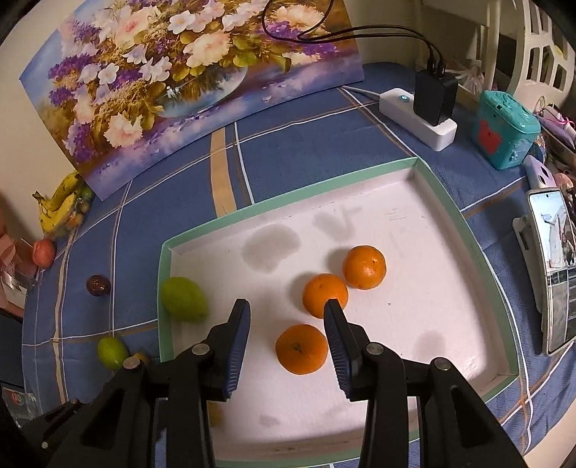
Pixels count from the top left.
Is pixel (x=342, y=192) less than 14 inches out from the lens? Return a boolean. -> True
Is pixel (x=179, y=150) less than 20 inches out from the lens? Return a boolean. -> True
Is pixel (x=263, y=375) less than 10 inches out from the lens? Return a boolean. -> True
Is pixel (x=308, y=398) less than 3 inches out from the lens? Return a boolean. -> False
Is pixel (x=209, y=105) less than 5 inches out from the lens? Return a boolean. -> False
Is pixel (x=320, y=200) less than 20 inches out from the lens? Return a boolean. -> True
